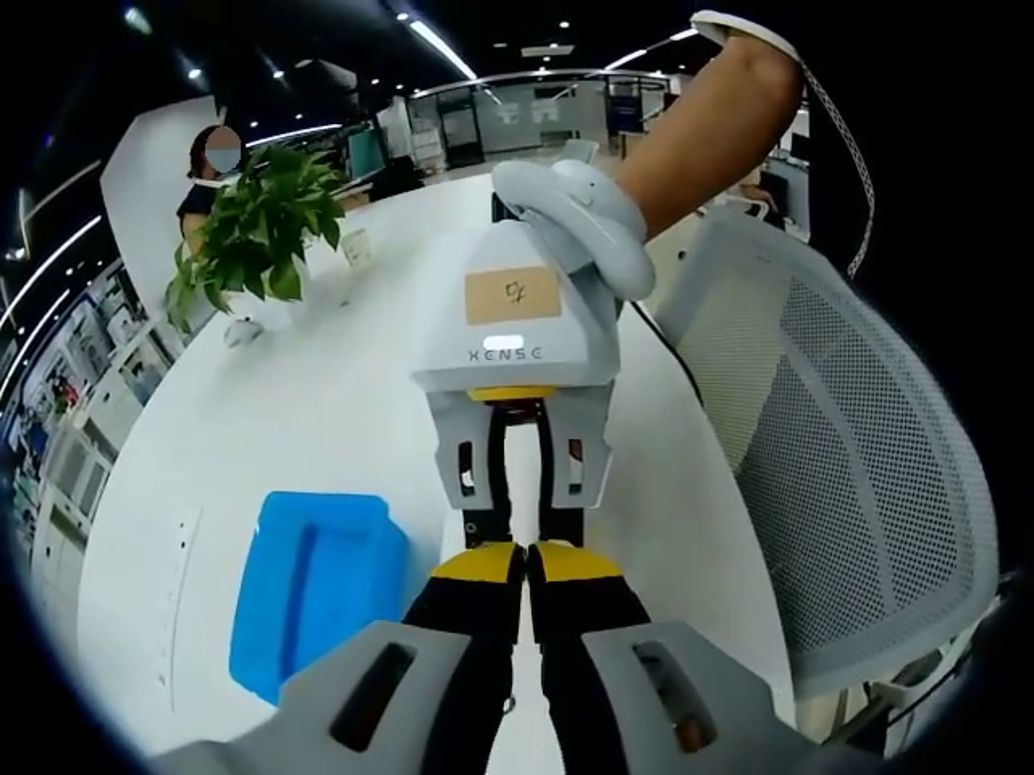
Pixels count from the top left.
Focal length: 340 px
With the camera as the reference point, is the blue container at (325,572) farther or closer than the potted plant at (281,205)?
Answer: Closer.
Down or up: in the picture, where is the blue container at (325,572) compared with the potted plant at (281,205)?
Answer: Down.
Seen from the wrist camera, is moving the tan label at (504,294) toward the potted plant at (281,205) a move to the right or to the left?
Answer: Left.
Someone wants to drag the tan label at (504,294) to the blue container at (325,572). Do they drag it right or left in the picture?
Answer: Left.
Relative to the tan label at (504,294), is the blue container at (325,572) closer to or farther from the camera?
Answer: Farther.
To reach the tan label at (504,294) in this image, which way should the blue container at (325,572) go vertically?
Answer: Up.
